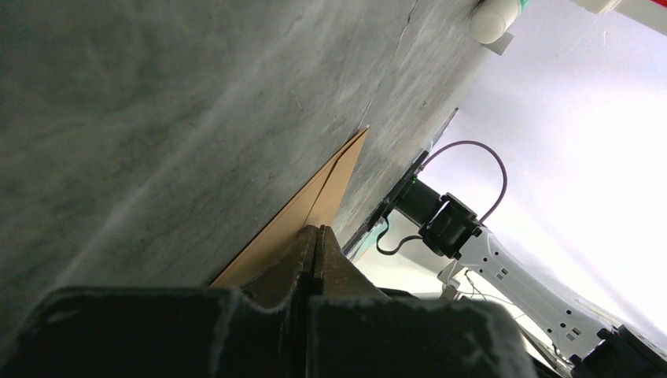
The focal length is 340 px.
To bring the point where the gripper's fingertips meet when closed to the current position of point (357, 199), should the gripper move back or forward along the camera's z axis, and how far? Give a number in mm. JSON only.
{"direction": "forward", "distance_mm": 94}

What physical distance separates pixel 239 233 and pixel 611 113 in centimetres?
76.4

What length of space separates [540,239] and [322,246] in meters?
0.863

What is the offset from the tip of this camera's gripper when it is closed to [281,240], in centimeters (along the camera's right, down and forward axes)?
(-1.3, 0.0, -2.6)

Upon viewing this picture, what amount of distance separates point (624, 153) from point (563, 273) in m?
0.333

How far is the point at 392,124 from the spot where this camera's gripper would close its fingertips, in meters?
0.068

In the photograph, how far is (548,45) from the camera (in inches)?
24.03

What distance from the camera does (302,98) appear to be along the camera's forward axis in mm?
68

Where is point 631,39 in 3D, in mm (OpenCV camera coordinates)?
(489, -247, 549)

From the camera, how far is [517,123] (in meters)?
0.708

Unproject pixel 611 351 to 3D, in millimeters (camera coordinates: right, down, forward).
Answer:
(332, 191, 400)

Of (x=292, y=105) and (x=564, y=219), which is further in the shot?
(x=564, y=219)

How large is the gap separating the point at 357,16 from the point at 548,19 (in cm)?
70.0

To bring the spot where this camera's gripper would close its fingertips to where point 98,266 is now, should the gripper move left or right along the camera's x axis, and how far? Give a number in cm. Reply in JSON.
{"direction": "left", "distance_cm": 2.7}

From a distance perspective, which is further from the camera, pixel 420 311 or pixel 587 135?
pixel 587 135

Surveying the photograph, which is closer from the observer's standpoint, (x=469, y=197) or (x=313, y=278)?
(x=313, y=278)

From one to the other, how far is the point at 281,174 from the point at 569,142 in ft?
2.521

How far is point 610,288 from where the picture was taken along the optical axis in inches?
30.68

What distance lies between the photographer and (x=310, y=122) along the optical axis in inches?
3.14

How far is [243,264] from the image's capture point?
0.102 meters

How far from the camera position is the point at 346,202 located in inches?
8.20

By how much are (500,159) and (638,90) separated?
255 mm

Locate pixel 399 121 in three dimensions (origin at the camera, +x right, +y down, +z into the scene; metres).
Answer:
(0.037, -0.038, 0.188)

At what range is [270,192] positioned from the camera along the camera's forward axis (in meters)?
0.086

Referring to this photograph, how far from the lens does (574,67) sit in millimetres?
607

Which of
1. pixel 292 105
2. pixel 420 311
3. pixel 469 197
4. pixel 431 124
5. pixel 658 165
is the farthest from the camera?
pixel 469 197

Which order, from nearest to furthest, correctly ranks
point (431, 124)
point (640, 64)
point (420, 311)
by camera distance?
point (420, 311) < point (431, 124) < point (640, 64)
